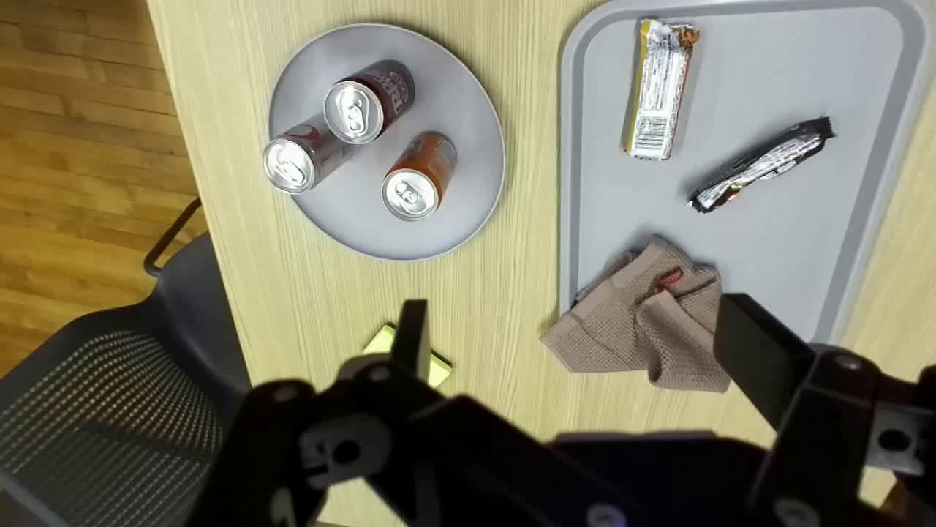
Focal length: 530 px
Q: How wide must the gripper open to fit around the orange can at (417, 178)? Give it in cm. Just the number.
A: 5.1
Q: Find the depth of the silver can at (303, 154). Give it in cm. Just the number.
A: 48.9
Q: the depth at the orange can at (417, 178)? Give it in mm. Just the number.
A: 483
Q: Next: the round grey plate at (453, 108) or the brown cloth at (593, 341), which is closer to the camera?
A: round grey plate
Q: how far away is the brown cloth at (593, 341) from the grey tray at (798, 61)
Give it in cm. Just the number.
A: 35.0
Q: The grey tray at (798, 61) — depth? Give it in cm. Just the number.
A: 47.2
